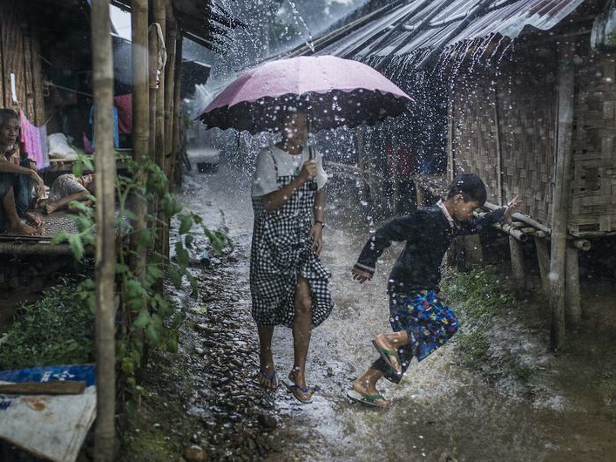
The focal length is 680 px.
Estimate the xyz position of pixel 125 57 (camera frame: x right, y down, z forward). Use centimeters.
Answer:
(-358, -338, 1329)

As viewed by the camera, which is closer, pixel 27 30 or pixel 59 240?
pixel 59 240

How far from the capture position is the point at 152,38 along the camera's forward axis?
4400 mm

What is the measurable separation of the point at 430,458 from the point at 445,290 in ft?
12.1

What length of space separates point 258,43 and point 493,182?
2549 cm

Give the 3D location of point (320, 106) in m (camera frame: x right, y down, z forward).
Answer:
(0.10, -0.98, 5.32)

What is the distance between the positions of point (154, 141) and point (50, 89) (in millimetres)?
8777

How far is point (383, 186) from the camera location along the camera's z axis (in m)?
12.5

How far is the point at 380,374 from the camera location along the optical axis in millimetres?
4853

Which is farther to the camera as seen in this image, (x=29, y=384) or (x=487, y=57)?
(x=487, y=57)

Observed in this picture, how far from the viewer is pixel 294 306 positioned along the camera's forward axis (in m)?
4.79

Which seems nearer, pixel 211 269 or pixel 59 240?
pixel 59 240

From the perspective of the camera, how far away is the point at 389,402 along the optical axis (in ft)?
16.3

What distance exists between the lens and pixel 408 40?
8.30 m

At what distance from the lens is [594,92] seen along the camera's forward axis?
211 inches

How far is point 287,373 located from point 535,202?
2.76 meters

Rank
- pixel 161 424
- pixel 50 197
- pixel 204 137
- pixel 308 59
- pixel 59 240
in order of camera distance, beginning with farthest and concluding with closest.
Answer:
pixel 204 137
pixel 50 197
pixel 308 59
pixel 161 424
pixel 59 240

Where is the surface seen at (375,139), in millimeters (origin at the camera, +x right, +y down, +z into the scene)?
(1289, -1763, 12961)

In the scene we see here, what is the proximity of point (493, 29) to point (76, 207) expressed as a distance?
3.53 metres

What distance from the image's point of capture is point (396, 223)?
4.70m

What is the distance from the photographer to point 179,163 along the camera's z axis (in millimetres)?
16856

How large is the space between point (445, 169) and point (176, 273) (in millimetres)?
7403

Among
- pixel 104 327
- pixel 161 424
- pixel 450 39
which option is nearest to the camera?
pixel 104 327
